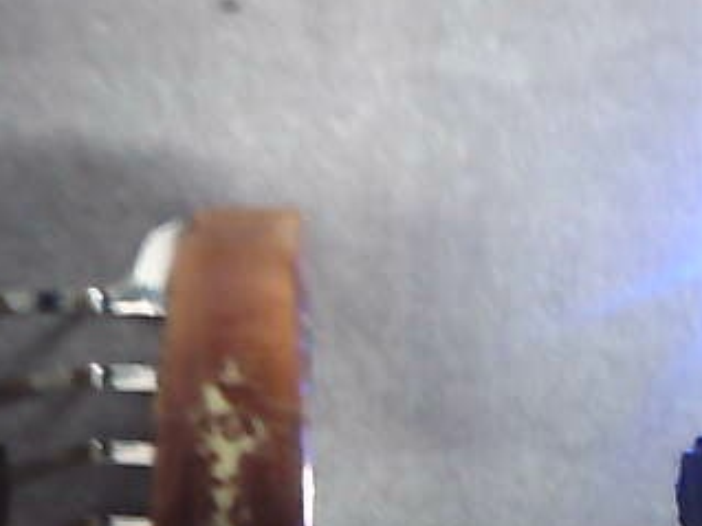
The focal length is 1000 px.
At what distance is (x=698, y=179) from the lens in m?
0.247

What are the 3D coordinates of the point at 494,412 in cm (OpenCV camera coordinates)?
(3.6, 3.8, 25.0)

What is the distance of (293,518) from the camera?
0.117 meters

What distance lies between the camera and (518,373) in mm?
250

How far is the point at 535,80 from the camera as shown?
250 millimetres

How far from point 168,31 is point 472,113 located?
8.0 centimetres

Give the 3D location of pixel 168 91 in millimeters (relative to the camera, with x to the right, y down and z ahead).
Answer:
(-47, -44, 256)

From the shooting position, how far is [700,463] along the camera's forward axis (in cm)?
12.8

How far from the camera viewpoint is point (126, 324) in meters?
0.256

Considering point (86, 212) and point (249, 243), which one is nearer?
point (249, 243)

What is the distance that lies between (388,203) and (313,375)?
0.156 feet

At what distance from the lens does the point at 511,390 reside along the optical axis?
0.819ft

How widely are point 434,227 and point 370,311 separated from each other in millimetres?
27

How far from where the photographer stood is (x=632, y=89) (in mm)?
248

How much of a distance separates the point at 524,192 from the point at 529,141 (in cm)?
1.3

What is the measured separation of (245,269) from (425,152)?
0.433ft

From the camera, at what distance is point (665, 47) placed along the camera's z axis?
0.248 metres

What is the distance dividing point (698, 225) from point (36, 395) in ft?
0.566

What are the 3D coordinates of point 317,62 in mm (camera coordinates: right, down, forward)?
(-8, -51, 254)

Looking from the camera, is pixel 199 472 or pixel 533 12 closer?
pixel 199 472

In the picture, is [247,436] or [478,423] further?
[478,423]
